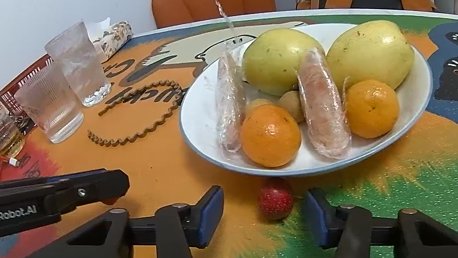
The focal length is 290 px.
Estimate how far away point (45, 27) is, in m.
0.657
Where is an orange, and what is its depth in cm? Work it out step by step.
Position in the image: (371, 103)
Opposite edges: (365, 80), (379, 136)
Size in the image = √((379 - 365)² + (136 - 80)²) = 58 px
Physical size ≈ 3.8 cm
Distance from the camera = focal length × physical size / size in the image = 290 × 3.8 / 58 = 19.0 cm
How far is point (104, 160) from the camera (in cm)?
27.9
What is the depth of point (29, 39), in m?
0.616
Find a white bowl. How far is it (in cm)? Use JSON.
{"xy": [198, 117], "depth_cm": 23.3}
